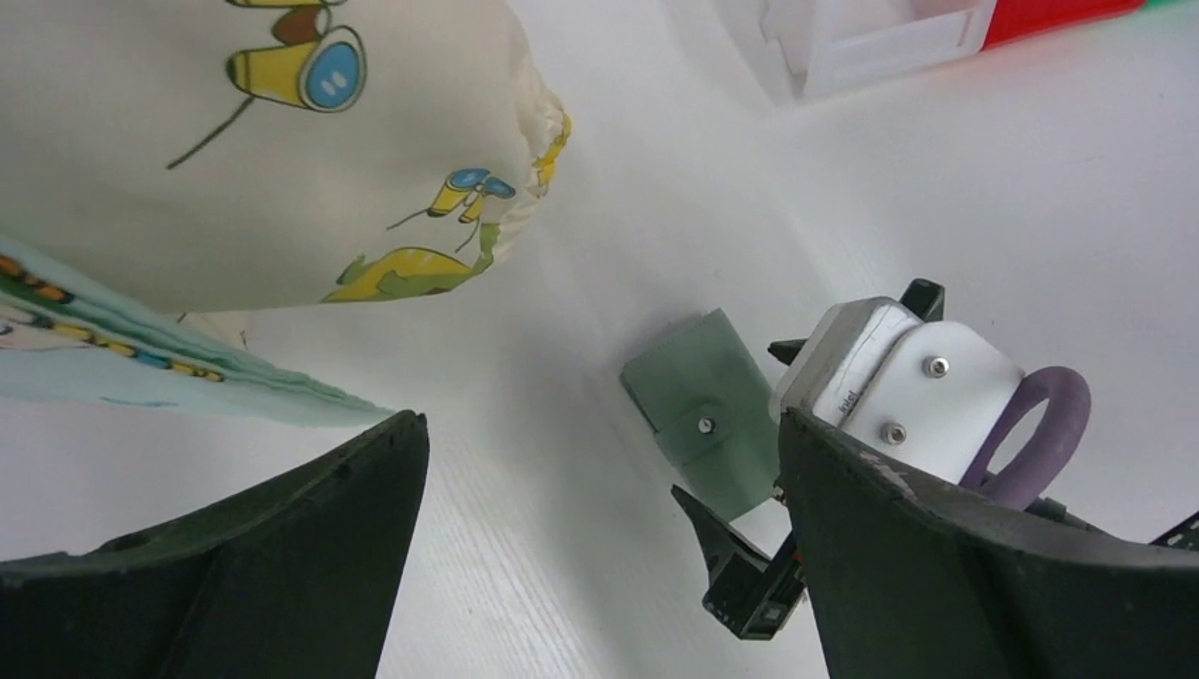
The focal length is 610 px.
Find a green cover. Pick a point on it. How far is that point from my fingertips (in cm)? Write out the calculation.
Where the fingertips would meet: at (601, 418), depth ≈ 14.9 cm
Green cover: at (693, 381), depth ≈ 34.0 cm
Forward = object depth - fingertip depth = 34.0 - 14.9 = 19.1 cm
Right of the fingertips ≈ 4.8 cm
Down from the fingertips ≈ 0.4 cm
Distance = √(forward² + right² + down²) = √(19.1² + 4.8² + 0.4²) = 19.7 cm
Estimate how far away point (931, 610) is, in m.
0.08
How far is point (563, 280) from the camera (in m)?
0.37
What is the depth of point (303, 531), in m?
0.09
